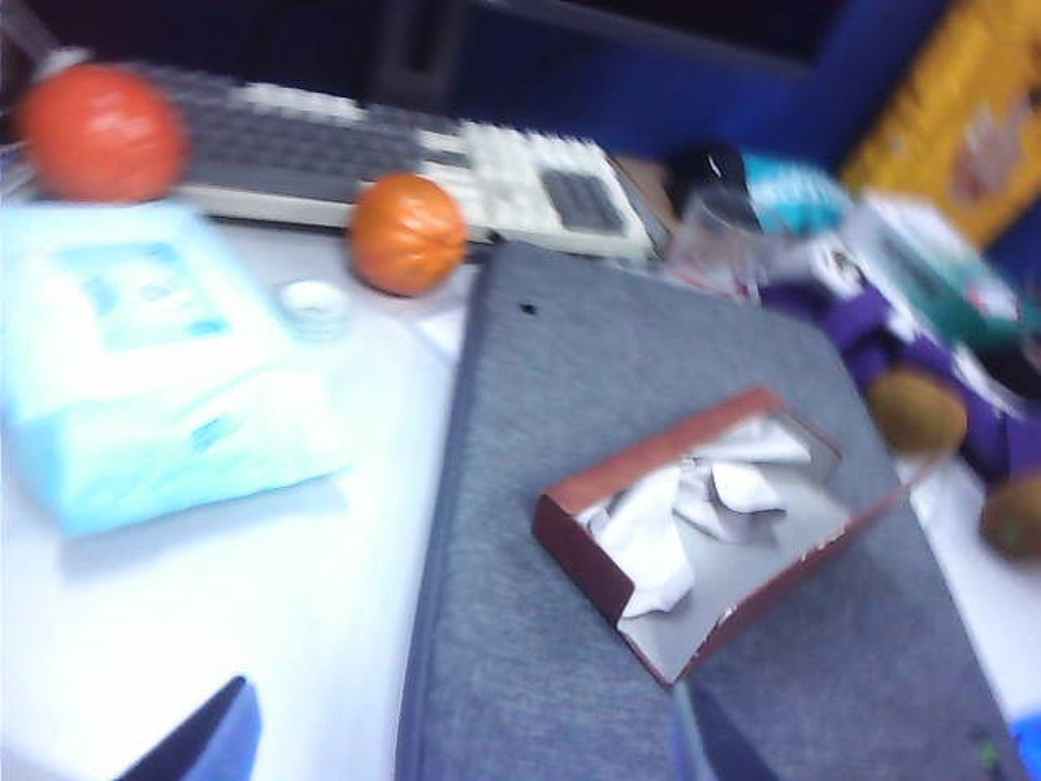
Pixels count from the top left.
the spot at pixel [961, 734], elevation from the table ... 3 cm.
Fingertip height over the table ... 19 cm.
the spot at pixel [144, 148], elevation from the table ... 7 cm.
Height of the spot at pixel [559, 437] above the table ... 2 cm.
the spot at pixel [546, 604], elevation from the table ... 2 cm.
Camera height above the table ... 28 cm.
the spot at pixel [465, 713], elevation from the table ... 3 cm.
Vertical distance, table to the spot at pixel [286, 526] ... 0 cm.
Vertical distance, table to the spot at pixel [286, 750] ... 0 cm.
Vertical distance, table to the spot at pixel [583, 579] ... 3 cm.
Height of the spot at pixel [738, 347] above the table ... 3 cm.
